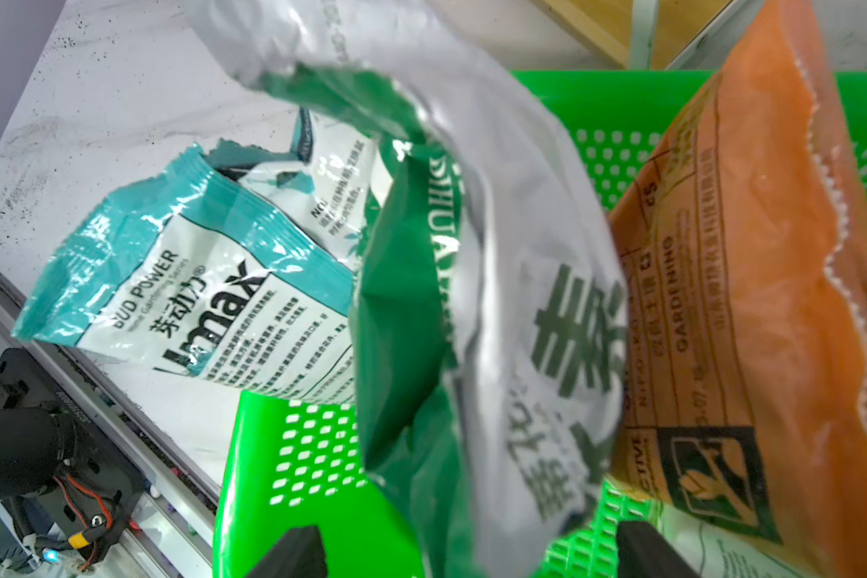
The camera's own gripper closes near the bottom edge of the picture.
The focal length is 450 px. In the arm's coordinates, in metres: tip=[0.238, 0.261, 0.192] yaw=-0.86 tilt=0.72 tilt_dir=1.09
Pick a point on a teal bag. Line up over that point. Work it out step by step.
Teal bag: at (197, 296)
Spot straight below the gripper: (558, 449)
Error right in the picture ≈ -0.100 m
Error up in the picture ≈ 0.058 m
Picture right, in the arm's axes = (cos(yaw), sin(yaw)) = (cos(-0.86), sin(-0.86)) = (0.652, -0.758)
Picture up, in the arm's axes = (-sin(yaw), cos(yaw)) = (0.758, 0.652)
Move = error right · picture right + error up · picture up = -0.100 · (0.652, -0.758) + 0.058 · (0.758, 0.652) = (-0.021, 0.114) m
New position = tip + move = (0.238, 0.261) + (-0.021, 0.114) = (0.217, 0.375) m
Distance to move = √((-0.021)² + 0.114²) = 0.116 m
Lined up before the move (within 0.02 m)? 0.116 ≥ 0.02, so no
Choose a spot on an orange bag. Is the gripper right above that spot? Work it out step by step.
Orange bag: at (752, 316)
Spot straight below the gripper: (558, 449)
Error right in the picture ≈ 0.062 m
Error up in the picture ≈ 0.047 m
Picture right, in the arm's axes = (cos(yaw), sin(yaw)) = (cos(-0.86), sin(-0.86)) = (0.652, -0.758)
Picture up, in the arm's axes = (-sin(yaw), cos(yaw)) = (0.758, 0.652)
Move = error right · picture right + error up · picture up = 0.062 · (0.652, -0.758) + 0.047 · (0.758, 0.652) = (0.076, -0.016) m
New position = tip + move = (0.238, 0.261) + (0.076, -0.016) = (0.314, 0.245) m
Distance to move = √(0.076² + (-0.016)²) = 0.078 m
Lined up (within 0.02 m)? 0.078 ≥ 0.02, so no
